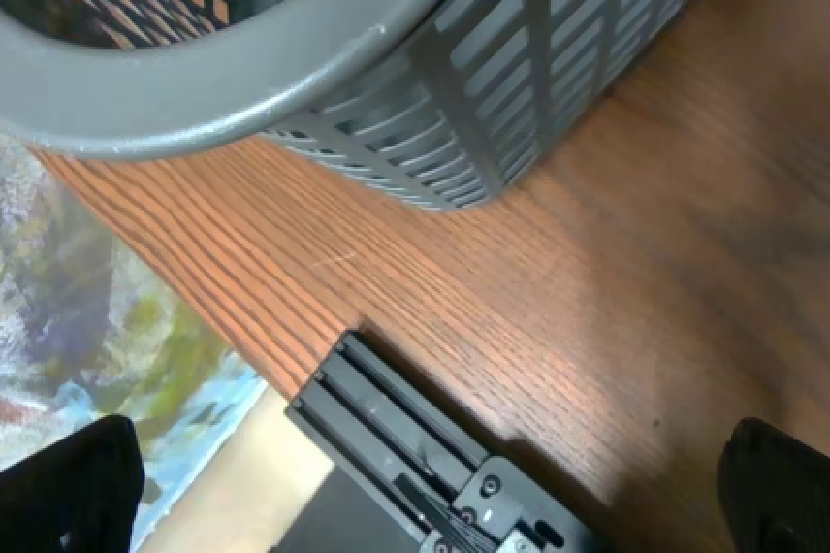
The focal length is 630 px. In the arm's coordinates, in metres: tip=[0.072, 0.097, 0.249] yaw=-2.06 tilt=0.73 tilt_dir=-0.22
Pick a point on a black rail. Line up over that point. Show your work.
Black rail: at (421, 460)
Going straight down, the gripper lands at: (533, 403)
Offset right in the image ≈ -0.057 m
Offset up in the image ≈ -0.028 m
Image right, in the arm's axes = (cos(yaw), sin(yaw)) = (cos(-2.06), sin(-2.06)) = (-0.470, -0.883)
Image up, in the arm's axes = (-sin(yaw), cos(yaw)) = (0.883, -0.470)
Move = offset right × image right + offset up × image up = -0.057 × (-0.470, -0.883) + (-0.028) × (0.883, -0.470) = (0.002, 0.063) m
Target = tip + move = (0.072, 0.097) + (0.002, 0.063) = (0.074, 0.160) m
Distance to move = √(0.002² + 0.063²) = 0.063 m
Already lined up (within 0.02 m)? 0.063 ≥ 0.02, so no
